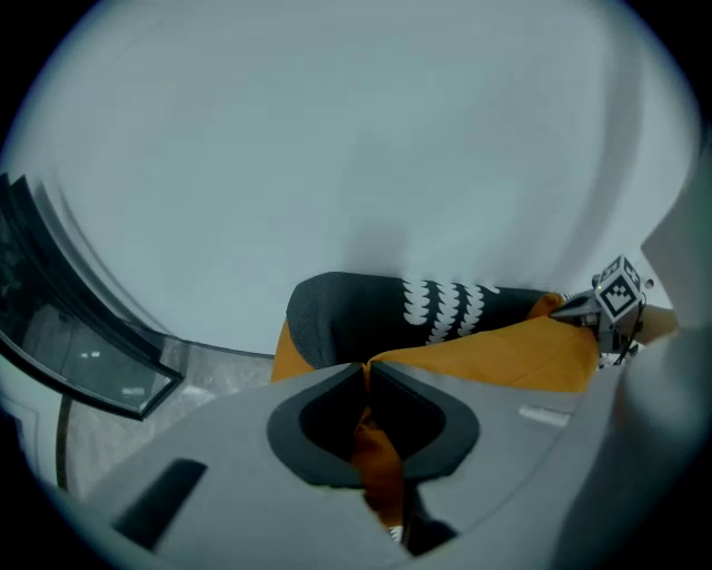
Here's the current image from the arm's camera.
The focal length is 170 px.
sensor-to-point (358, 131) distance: 13.6 cm
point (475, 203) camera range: 19.3 cm
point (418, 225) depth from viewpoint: 22.3 cm
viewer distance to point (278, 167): 15.6 cm
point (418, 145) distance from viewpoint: 14.5 cm
